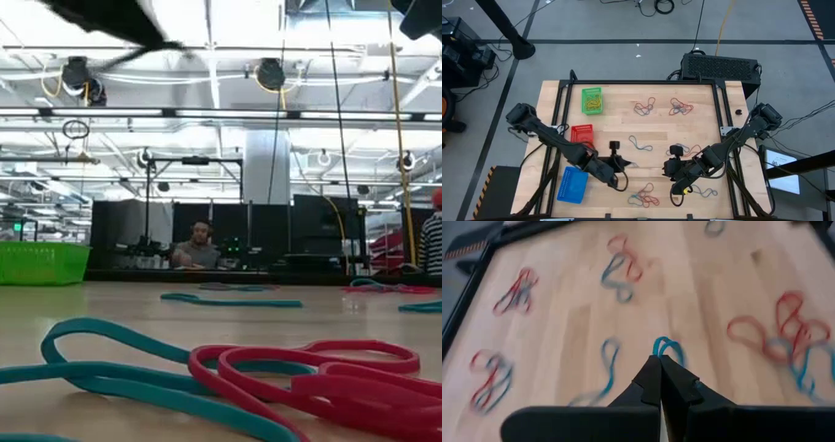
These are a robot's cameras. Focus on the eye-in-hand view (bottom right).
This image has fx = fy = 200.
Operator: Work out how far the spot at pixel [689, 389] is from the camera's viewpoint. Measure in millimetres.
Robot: Its depth is about 68 mm.
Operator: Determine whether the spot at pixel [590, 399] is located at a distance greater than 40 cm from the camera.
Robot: No
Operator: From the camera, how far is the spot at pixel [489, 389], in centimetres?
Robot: 34.5 cm from the camera.
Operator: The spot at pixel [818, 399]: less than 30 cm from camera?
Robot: Yes
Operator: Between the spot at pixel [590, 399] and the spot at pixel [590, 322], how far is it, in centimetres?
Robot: 13.3 cm
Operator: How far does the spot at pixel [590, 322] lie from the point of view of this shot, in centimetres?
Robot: The spot at pixel [590, 322] sits about 35.1 cm away.
